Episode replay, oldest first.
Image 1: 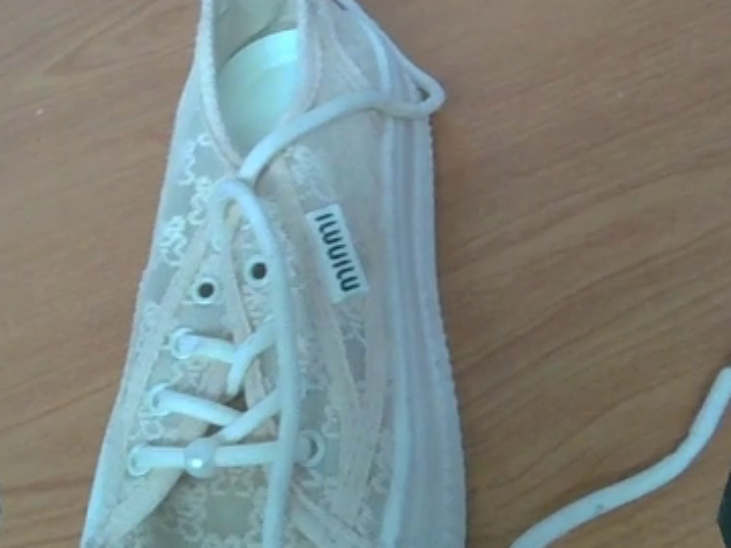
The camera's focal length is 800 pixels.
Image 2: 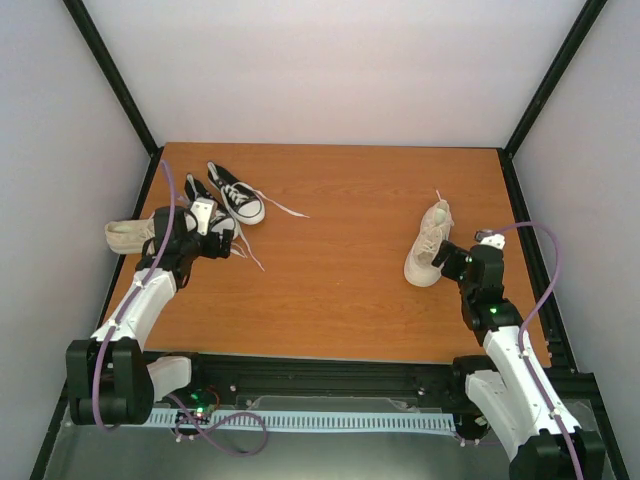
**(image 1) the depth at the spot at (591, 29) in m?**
0.304 m, roughly.

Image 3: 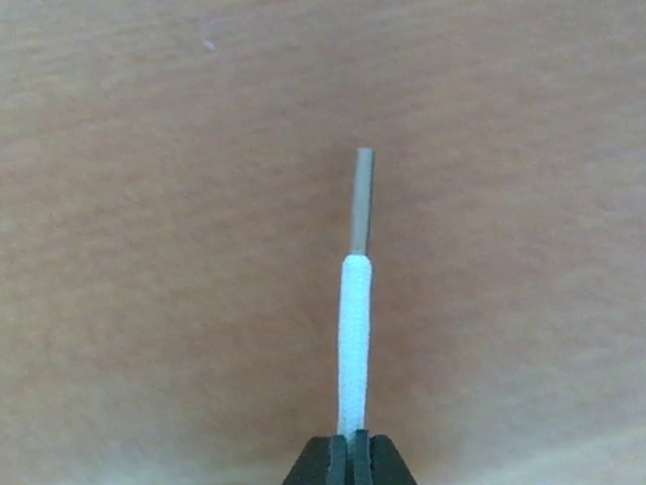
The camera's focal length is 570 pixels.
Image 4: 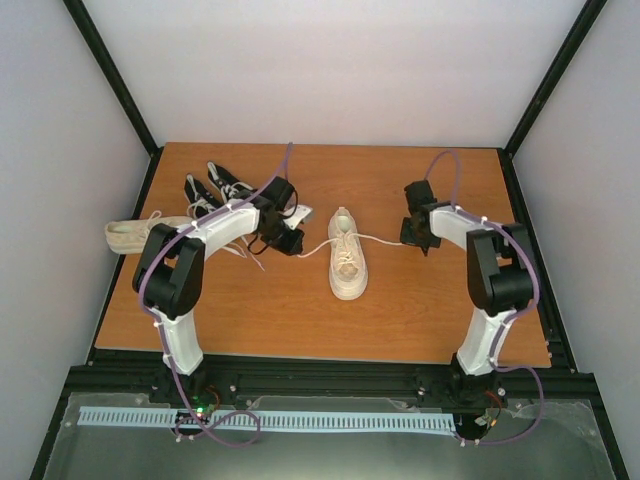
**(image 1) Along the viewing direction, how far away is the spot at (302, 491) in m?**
That's 0.194 m.

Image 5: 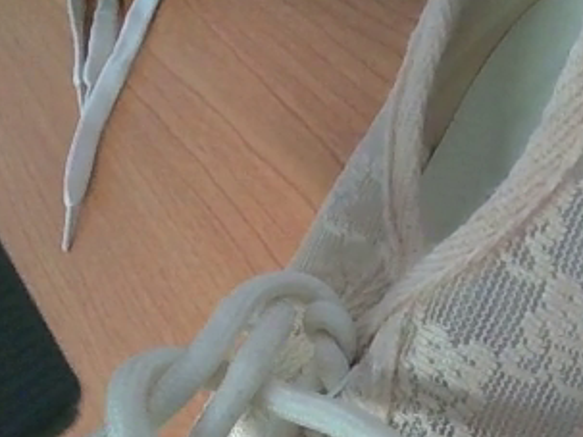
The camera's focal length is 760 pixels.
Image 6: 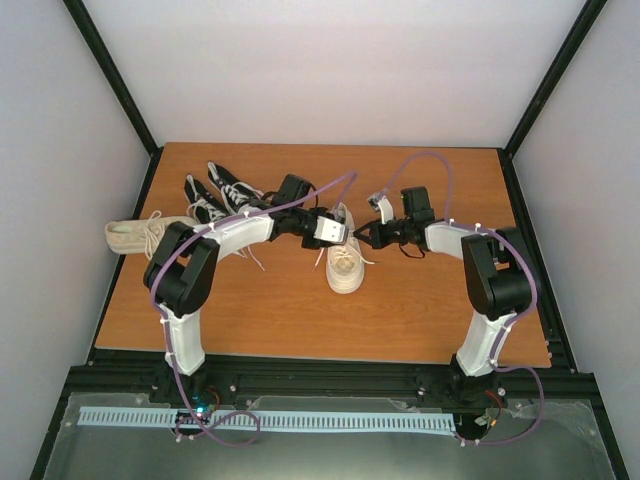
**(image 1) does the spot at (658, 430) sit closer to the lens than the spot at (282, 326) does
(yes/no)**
No

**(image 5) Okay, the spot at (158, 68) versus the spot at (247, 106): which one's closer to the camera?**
the spot at (247, 106)

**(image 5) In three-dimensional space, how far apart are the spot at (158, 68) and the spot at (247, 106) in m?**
That's roughly 0.073 m.

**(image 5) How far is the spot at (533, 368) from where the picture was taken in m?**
I'd estimate 0.097 m.

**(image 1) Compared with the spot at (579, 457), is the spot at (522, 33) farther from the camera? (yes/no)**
Yes

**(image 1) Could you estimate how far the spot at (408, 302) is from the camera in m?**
That's 0.230 m.

